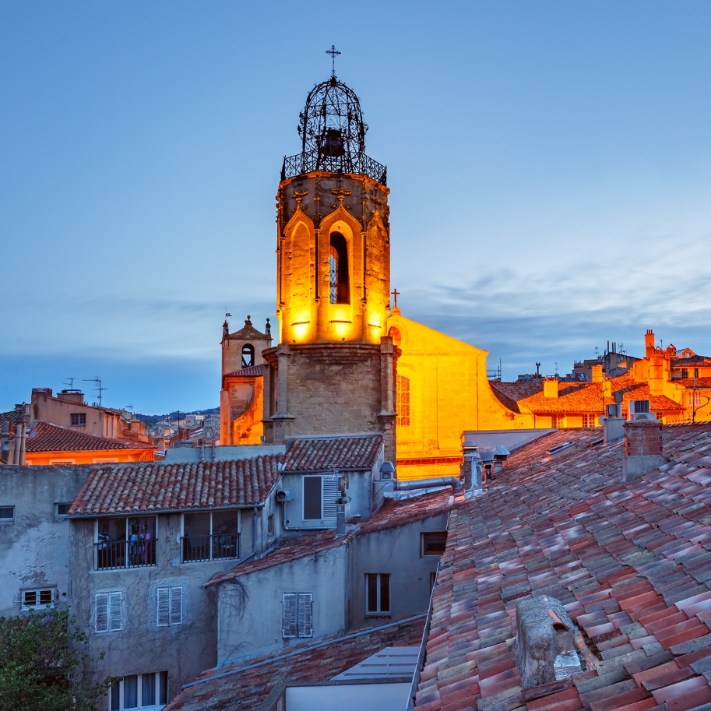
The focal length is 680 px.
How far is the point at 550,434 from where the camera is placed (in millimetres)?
26458

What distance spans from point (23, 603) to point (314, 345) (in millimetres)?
16424

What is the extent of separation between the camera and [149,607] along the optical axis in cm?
2021

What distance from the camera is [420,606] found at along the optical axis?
61.2ft

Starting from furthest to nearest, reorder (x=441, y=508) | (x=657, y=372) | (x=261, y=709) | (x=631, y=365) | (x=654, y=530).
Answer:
(x=631, y=365)
(x=657, y=372)
(x=441, y=508)
(x=261, y=709)
(x=654, y=530)

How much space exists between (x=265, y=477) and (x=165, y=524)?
344cm

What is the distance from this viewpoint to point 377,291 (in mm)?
35057

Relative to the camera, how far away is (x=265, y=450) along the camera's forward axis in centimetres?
2452

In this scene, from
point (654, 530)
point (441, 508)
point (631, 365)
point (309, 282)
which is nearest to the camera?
point (654, 530)

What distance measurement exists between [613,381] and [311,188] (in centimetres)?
3646

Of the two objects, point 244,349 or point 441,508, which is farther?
point 244,349

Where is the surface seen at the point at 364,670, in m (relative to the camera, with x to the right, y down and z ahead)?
(0.14, 5.09, 11.07)

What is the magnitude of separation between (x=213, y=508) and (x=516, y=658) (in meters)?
16.4

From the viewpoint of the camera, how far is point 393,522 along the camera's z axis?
18.6 m

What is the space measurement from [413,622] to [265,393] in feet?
69.8

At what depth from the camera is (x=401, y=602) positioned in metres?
18.7

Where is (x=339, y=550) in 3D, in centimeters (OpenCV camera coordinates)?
(-43, 513, 1805)

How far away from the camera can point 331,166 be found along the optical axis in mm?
35722

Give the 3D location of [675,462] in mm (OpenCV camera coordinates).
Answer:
(4779, 1592, 10114)

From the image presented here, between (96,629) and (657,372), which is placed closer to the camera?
(96,629)

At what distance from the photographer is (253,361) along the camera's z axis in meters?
60.7

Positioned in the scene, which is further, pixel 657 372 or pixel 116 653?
pixel 657 372

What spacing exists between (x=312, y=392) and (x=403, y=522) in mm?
15301
